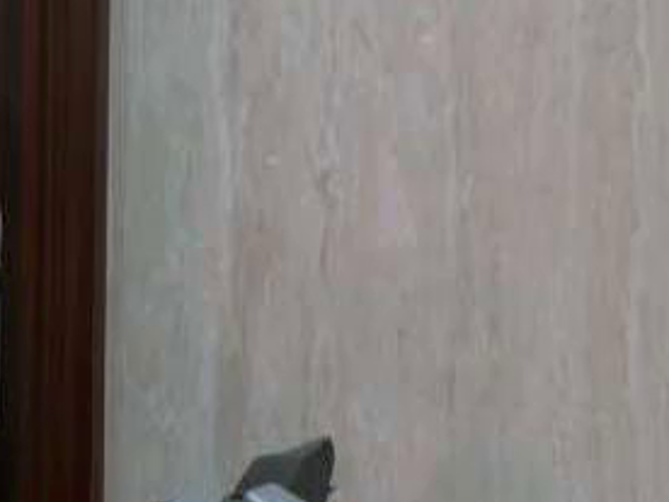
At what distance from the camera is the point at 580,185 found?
524 mm

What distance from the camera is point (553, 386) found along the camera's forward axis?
53.0 cm

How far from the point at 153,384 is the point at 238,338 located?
63 mm

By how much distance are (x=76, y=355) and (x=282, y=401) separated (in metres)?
0.136

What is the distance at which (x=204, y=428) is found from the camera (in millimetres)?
569

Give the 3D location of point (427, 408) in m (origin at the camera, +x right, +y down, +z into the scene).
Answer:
(0.066, 0.081, 0.544)

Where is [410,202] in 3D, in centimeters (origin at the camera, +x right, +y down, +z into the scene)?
(5.4, -2.6, 54.3)

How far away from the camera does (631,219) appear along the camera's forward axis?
1.703 feet

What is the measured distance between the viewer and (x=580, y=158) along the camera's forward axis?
524mm

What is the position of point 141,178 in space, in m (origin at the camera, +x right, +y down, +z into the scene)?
(-0.128, -0.039, 0.572)

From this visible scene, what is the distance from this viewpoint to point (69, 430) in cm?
56.2

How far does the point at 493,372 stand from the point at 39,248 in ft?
1.016

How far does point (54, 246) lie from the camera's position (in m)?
0.562

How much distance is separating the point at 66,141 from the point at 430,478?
0.297 meters

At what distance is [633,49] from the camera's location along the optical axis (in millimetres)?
516

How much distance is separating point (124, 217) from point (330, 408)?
6.79 inches

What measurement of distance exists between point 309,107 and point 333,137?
0.023 m

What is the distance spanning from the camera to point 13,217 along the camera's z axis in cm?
57.5
